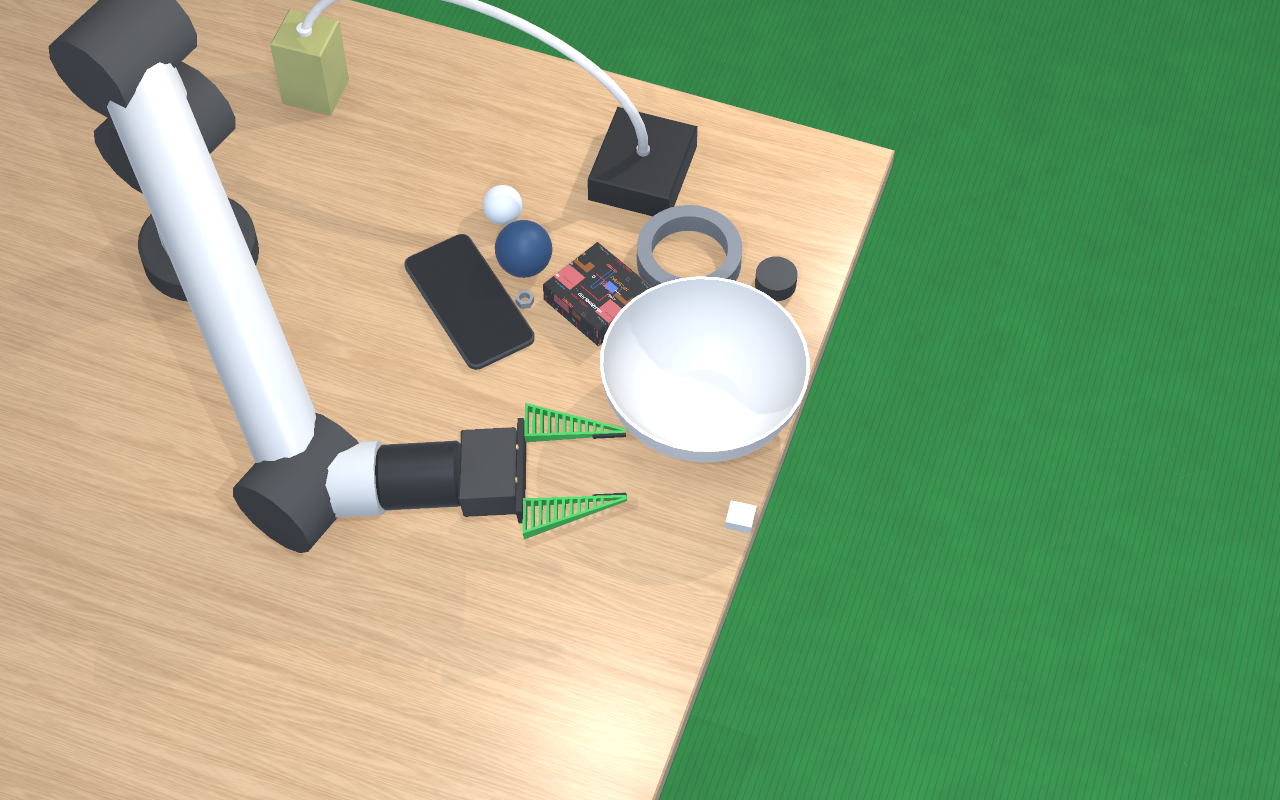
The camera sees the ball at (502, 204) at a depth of 2.06 m.
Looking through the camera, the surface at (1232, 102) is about 3.36 m away.
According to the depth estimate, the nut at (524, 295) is 2.04 m from the camera.
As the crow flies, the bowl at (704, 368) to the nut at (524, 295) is 0.20 m.
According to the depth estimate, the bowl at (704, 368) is 2.00 m from the camera.
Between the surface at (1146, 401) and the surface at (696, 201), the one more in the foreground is the surface at (696, 201).
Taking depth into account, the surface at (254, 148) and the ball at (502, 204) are 0.28 m apart.
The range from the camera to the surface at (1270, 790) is 2.73 m.
